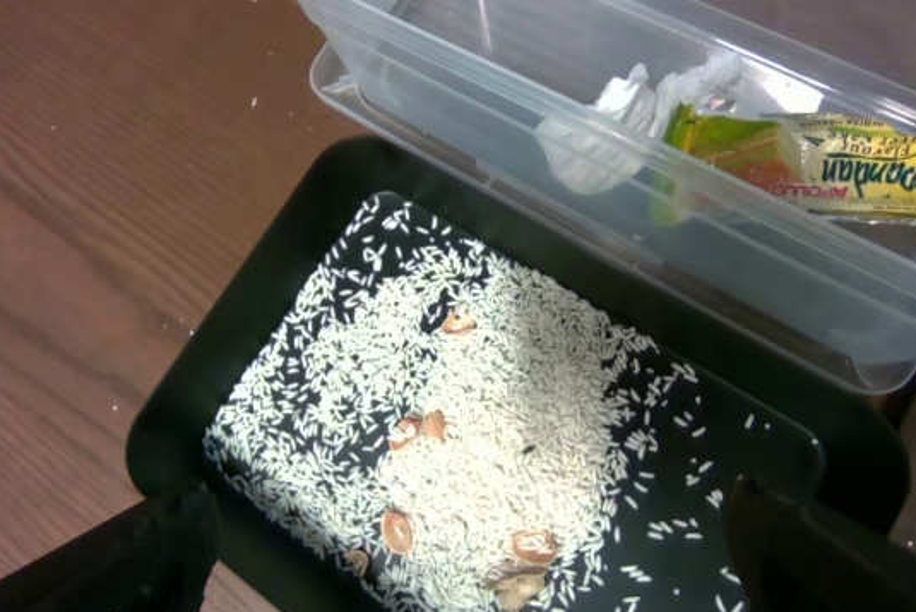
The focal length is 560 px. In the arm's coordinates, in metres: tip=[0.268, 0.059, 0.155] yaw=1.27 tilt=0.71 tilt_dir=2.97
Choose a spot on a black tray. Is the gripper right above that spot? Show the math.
Black tray: pixel (177, 408)
Spot straight below the gripper: (503, 472)
Error right in the picture ≈ -0.148 m
Error up in the picture ≈ 0.026 m
Picture right, in the arm's axes = (cos(yaw), sin(yaw)) = (cos(1.27), sin(1.27)) = (0.296, 0.955)
Picture up, in the arm's axes = (-sin(yaw), cos(yaw)) = (-0.955, 0.296)
Move = error right × picture right + error up × picture up = -0.148 × (0.296, 0.955) + 0.026 × (-0.955, 0.296) = (-0.069, -0.134) m
New position = tip + move = (0.268, 0.059) + (-0.069, -0.134) = (0.199, -0.075) m
Length of the move = √((-0.069)² + (-0.134)²) = 0.151 m
Lined up (within 0.02 m)? 0.151 ≥ 0.02, so no
